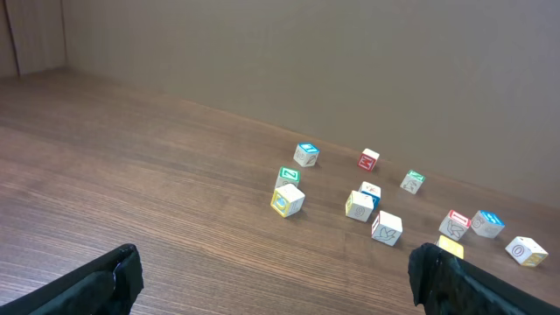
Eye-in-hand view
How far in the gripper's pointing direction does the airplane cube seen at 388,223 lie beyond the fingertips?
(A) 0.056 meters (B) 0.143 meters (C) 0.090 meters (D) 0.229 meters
D

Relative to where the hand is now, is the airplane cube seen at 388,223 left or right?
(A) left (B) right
B

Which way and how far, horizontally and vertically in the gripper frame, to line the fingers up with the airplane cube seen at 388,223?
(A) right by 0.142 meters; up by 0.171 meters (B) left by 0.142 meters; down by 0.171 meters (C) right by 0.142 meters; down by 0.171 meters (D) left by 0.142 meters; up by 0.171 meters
C

